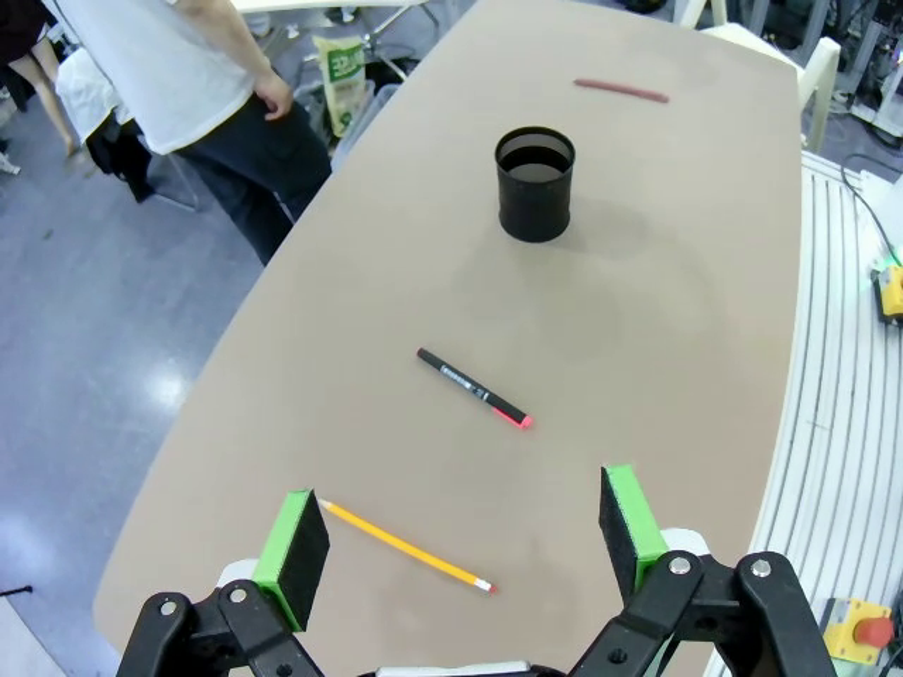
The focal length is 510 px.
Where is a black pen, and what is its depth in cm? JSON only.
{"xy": [505, 409], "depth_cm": 47.8}
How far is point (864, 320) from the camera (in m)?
0.60
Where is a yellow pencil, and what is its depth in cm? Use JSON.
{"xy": [402, 546], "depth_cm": 43.6}
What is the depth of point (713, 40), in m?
0.70
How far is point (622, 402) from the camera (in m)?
0.47
